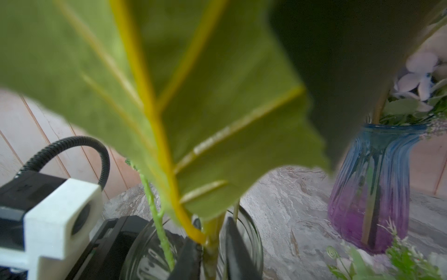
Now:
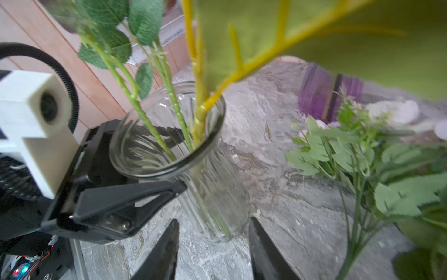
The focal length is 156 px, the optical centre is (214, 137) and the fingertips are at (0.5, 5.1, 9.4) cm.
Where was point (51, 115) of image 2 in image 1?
[79, 226]
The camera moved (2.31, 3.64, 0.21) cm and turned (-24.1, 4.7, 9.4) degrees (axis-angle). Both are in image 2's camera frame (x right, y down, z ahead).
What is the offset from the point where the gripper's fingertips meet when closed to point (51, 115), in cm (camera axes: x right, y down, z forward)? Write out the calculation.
Same point in image 1: (79, 226)
Lens distortion: small, but non-square pixels can throw off triangulation
Depth by eye ≈ 10.2 cm
Right of the camera = (x - centre x) × depth / focal length = (51 - 214) × 10.2 / 156 = -10.7 cm
Down from the camera = (y - centre y) × depth / focal length = (115 - 137) × 10.2 / 156 = -1.4 cm
From the fingertips = (right, down, depth) - fingertips = (-10.7, -1.4, 10.2) - (0.5, 5.1, 9.4) = (-11.2, -6.5, 0.8) cm
If I closed now, would that point be between the fingertips? no
